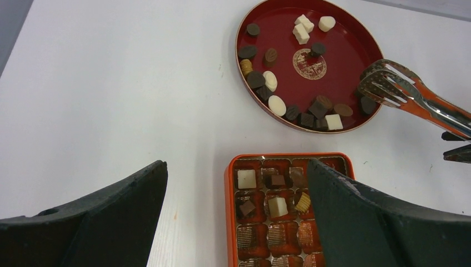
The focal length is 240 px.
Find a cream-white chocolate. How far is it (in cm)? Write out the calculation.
Position in the image: (270, 78)
Edges: (268, 71), (273, 91)
Span in pixels = sqrt((273 - 268)**2 + (91 - 71)**2) = 21 px
Actual span ~ 3.8 cm
Distance from the camera = focal length * actual span / span in pixels = 240 * 3.8 / 21 = 43.4 cm
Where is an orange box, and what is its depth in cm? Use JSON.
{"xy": [277, 241], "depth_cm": 33.9}
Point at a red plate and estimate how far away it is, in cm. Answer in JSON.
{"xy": [354, 51], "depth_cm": 49.7}
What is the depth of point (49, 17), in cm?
40.2
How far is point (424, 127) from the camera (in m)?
0.47
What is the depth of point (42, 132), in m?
0.34
